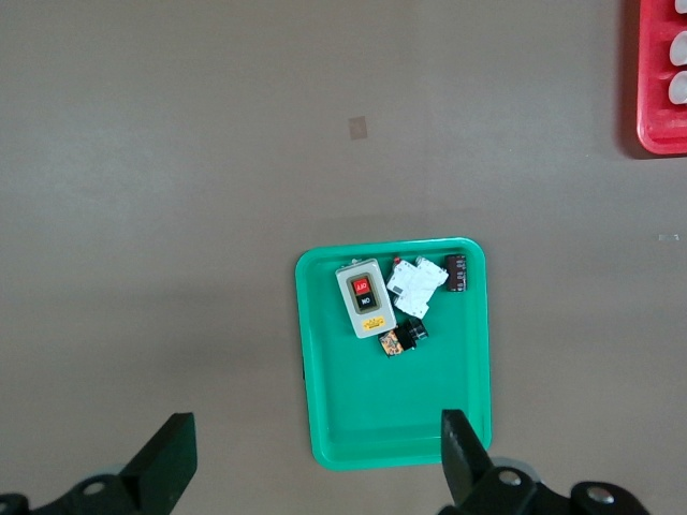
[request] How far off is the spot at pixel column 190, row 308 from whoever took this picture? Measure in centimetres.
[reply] 61.1 centimeters
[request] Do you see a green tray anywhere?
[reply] yes
